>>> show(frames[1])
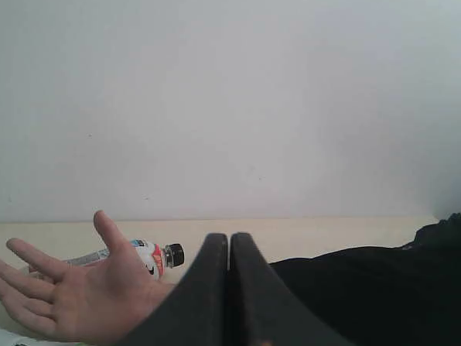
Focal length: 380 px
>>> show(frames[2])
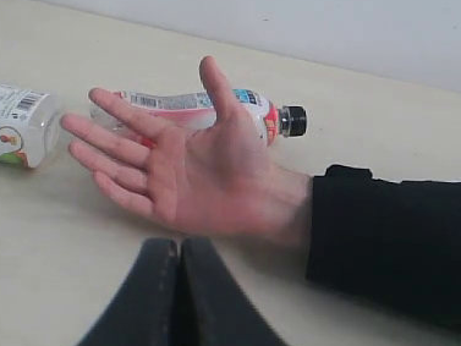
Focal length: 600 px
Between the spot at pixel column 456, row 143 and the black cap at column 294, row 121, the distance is one hundred ninety-two millimetres.
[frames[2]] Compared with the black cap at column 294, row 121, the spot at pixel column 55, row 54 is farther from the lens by one hundred sixteen millimetres.
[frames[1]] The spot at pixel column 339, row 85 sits six hundred forty-five millimetres from the camera.
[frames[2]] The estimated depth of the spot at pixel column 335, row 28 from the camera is seven hundred twenty-six millimetres.
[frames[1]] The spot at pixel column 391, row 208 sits seven hundred forty millimetres from the camera.
